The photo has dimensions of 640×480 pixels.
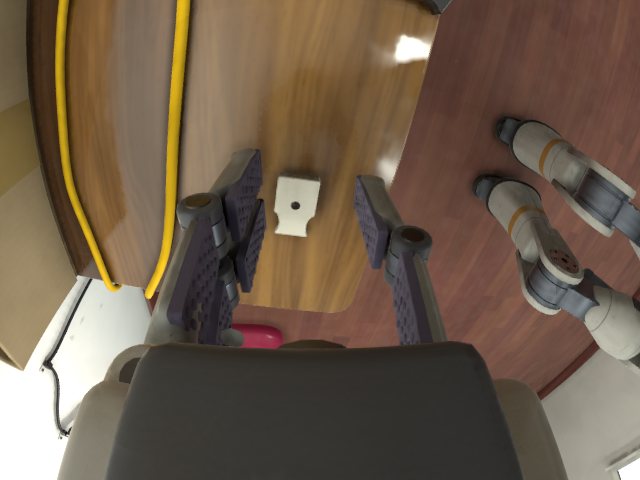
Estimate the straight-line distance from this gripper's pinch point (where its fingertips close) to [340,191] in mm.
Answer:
58

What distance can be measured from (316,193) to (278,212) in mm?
27

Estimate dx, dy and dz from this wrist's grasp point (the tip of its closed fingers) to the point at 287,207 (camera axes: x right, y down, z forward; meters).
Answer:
(-0.015, -0.006, 0.050)

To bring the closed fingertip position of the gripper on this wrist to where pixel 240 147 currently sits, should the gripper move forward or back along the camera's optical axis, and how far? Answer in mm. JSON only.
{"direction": "forward", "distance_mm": 33}

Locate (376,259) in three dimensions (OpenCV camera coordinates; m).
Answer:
(0.021, 0.007, 0.111)

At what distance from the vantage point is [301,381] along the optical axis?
0.02 metres

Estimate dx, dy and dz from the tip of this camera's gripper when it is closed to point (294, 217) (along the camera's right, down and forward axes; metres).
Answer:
(-0.011, -0.001, 0.057)

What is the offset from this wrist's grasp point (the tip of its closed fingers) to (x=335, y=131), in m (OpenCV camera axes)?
(0.013, -0.047, 0.030)

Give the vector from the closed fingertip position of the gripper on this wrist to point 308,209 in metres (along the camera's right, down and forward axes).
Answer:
(-0.002, -0.005, 0.052)

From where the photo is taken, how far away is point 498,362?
4.498 feet

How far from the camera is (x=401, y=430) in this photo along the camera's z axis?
1.7 centimetres

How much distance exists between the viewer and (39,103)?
0.13 m

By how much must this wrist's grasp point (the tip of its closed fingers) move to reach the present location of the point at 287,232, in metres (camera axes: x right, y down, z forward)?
(-0.016, 0.009, 0.064)

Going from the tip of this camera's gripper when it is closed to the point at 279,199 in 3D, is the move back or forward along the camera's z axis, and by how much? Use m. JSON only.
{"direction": "forward", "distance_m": 0.047}

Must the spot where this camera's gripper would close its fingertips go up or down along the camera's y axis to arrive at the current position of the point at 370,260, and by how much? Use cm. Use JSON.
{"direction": "down", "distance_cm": 2.1}

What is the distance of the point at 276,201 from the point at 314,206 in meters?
0.02

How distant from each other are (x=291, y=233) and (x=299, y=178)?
4.0cm

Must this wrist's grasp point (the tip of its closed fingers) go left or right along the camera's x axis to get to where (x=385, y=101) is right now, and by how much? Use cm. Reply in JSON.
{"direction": "right", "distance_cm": 4.1}

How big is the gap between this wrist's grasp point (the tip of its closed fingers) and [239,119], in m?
0.07

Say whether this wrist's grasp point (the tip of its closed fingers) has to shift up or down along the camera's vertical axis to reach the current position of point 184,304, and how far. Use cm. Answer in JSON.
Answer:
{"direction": "down", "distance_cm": 2.7}
